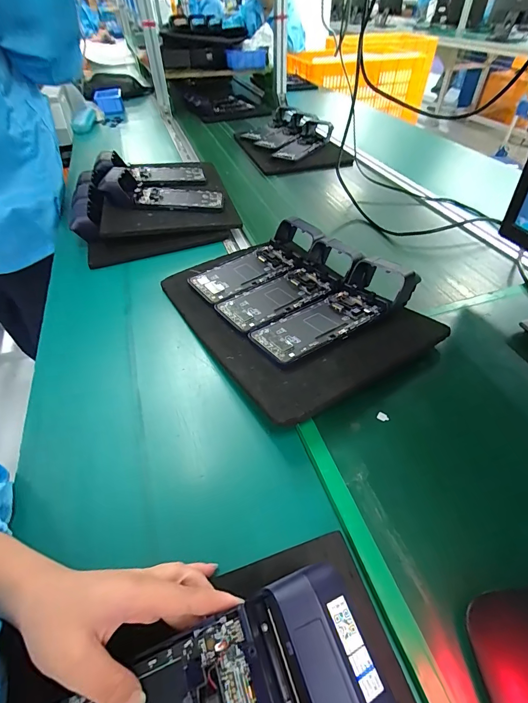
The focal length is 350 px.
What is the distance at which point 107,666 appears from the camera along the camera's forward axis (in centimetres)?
19.8

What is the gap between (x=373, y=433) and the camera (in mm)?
345

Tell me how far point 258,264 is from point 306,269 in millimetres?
76

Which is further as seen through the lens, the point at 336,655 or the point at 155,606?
the point at 155,606

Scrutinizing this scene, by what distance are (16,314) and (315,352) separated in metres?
0.804

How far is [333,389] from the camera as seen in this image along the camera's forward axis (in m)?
0.344

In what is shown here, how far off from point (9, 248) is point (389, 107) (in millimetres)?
2113

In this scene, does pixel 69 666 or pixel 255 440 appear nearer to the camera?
pixel 69 666

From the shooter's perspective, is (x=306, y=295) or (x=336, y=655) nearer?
(x=336, y=655)

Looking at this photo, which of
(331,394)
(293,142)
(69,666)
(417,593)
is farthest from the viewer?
(293,142)

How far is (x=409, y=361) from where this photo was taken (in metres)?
0.380

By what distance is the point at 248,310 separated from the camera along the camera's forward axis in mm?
458

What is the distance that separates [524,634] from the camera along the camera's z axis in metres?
0.233

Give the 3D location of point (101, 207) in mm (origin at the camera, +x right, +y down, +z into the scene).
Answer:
(-292, -260, 620)

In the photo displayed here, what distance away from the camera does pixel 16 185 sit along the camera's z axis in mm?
671

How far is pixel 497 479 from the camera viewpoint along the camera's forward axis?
0.324 meters

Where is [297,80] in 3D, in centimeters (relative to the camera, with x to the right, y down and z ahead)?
(15.0, -122.5, 154.5)

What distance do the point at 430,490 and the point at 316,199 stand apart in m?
0.764

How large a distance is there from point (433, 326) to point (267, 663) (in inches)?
14.11

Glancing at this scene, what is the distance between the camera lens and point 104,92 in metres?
1.107

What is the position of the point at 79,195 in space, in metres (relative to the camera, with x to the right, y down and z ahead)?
(-0.358, -0.304, 0.671)

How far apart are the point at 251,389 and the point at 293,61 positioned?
209.6 cm

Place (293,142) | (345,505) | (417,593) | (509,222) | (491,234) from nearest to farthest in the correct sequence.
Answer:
(417,593)
(345,505)
(509,222)
(491,234)
(293,142)
